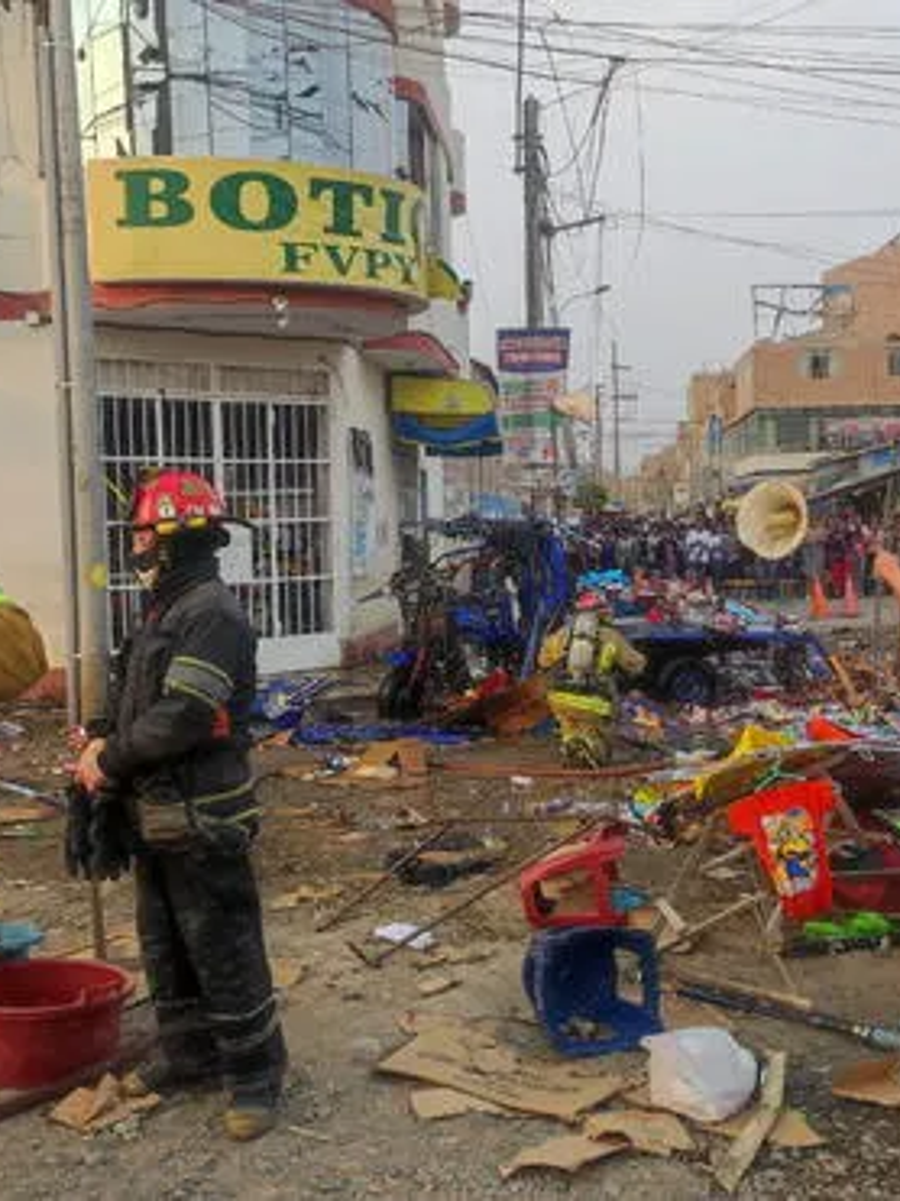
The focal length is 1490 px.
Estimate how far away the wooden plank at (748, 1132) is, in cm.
420.3
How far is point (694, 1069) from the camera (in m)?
4.406
